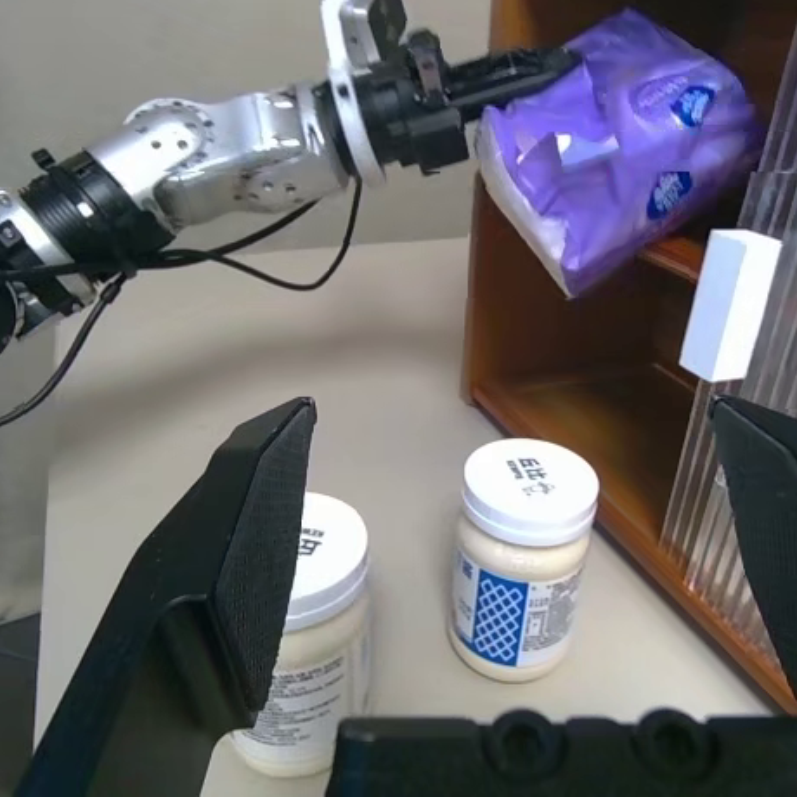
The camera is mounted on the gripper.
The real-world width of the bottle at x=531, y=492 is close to 50 mm.
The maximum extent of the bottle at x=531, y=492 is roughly 102 mm.
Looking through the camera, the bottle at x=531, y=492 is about 264 mm away.
